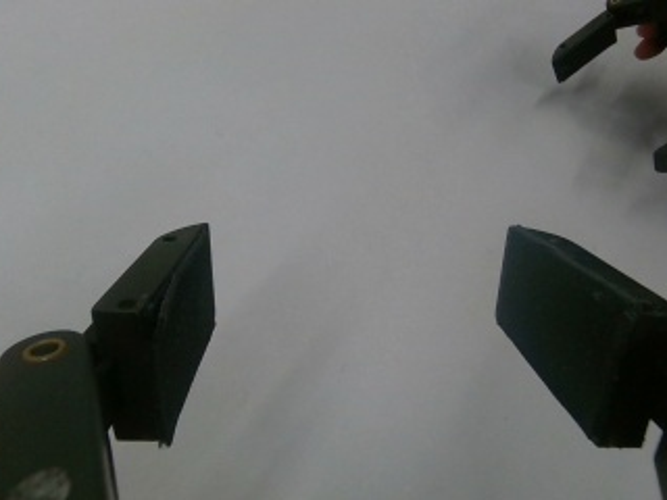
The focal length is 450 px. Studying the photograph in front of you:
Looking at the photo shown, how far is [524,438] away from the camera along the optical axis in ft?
0.58

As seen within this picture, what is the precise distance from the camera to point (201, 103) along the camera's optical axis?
24.3 cm

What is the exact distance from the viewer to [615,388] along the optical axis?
7.4cm

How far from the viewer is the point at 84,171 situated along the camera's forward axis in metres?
0.20

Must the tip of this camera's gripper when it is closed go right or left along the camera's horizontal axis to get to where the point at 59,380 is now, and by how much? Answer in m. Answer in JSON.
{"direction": "left", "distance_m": 0.041}

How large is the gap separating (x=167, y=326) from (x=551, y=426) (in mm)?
169

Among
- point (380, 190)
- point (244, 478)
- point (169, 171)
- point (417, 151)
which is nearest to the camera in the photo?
point (244, 478)

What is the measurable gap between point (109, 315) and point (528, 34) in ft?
1.25

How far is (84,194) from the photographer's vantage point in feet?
0.65

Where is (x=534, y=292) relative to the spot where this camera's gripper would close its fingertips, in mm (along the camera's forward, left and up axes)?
(-17, -37, -7)

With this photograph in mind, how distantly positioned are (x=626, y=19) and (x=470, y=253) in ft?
0.61

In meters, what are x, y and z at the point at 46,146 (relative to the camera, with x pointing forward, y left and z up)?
(0.207, 0.136, 0.049)

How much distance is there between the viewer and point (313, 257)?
203mm

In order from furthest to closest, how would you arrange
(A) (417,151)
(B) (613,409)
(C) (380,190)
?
1. (A) (417,151)
2. (C) (380,190)
3. (B) (613,409)

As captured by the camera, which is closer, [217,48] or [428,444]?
[428,444]

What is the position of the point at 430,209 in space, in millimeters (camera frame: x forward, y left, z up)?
(233, -49, 21)

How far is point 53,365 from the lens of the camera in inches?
2.44

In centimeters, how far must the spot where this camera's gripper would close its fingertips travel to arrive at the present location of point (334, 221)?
10.6

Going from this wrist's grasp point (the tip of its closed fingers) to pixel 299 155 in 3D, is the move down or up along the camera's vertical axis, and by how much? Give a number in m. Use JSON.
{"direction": "up", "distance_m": 0.051}

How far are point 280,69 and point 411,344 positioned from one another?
181 mm

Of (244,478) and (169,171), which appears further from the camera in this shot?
(169,171)

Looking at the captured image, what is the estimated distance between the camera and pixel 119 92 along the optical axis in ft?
0.77

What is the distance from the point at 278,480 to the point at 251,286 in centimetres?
7.5

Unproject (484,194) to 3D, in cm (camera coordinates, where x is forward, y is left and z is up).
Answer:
(24.8, -8.1, 3.0)

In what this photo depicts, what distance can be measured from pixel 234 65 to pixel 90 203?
0.12 metres

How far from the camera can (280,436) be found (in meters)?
0.16

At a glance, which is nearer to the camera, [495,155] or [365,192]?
[365,192]
